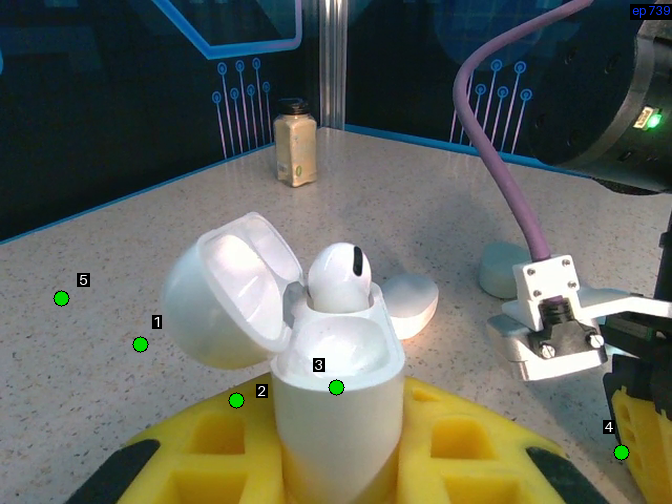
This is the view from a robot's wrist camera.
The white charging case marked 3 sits 2 inches from the camera.
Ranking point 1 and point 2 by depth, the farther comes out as point 1.
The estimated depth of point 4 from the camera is 9 inches.
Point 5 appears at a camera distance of 13 inches.
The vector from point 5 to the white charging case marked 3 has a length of 14 inches.
